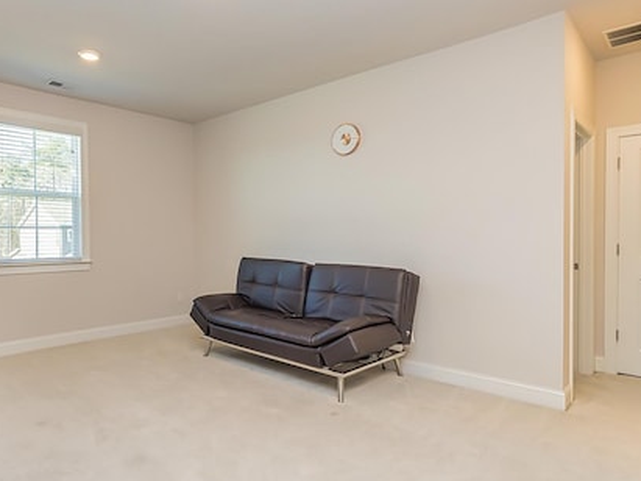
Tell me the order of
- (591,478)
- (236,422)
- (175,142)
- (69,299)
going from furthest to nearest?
(175,142), (69,299), (236,422), (591,478)

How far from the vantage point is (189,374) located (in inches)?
140

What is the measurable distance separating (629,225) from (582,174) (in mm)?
509

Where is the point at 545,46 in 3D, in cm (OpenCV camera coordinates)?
(142, -125, 313)

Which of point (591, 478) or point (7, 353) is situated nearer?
point (591, 478)

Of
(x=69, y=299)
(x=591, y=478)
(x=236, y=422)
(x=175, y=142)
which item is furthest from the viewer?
(x=175, y=142)

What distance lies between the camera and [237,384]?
3.34 metres

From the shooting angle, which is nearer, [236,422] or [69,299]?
[236,422]

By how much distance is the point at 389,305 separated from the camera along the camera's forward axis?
11.6 feet

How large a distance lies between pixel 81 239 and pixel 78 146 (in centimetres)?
96

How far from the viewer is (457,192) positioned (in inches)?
140

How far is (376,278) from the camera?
3653 mm

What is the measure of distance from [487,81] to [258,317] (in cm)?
243

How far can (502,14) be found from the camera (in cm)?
306

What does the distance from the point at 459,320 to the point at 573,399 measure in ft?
2.73

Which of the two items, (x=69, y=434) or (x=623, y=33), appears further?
(x=623, y=33)

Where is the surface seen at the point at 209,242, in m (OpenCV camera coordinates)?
(-1.35, 0.03, 5.46)

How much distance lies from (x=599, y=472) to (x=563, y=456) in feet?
0.55

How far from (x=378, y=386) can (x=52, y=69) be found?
11.8ft

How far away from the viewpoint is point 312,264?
427 centimetres

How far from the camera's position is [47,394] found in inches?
118

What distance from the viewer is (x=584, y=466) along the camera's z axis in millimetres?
2382

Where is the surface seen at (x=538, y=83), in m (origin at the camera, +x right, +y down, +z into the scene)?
(1.39, -1.02, 3.17)
